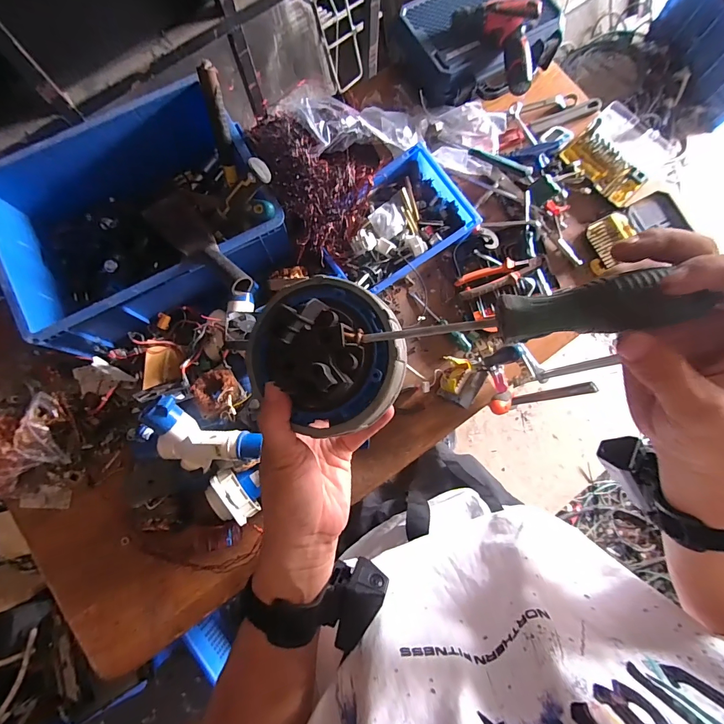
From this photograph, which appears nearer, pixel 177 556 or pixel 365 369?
pixel 365 369

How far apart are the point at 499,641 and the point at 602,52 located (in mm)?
2753

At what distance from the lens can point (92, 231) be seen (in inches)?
31.58

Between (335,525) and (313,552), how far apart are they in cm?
2.4

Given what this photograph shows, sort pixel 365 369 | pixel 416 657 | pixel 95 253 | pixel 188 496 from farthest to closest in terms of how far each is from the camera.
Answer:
pixel 95 253 → pixel 188 496 → pixel 416 657 → pixel 365 369

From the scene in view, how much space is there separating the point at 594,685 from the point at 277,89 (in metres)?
1.458

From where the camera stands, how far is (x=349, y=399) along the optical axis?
0.244 m

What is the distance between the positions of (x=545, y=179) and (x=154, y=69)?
2.796ft

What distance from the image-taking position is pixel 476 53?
2.740 ft

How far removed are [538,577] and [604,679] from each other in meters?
0.096

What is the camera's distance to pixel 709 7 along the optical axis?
1.651 metres

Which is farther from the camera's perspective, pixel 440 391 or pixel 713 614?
pixel 440 391

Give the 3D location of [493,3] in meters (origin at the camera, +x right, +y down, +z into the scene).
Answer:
(0.282, -0.770, 0.799)

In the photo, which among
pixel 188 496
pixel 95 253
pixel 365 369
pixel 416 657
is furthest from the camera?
pixel 95 253

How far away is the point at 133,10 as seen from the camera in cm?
69.9

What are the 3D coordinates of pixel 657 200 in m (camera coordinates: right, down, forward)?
(0.691, -0.377, 0.870)

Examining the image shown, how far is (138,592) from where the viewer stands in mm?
728

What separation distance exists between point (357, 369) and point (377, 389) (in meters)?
0.019

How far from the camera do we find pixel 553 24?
85.5 cm

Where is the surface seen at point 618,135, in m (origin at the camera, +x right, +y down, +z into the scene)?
(0.630, -0.556, 0.914)

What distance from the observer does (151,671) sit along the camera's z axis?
3.315 feet

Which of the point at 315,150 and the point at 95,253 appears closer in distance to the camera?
the point at 315,150

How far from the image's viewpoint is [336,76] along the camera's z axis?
1.251m
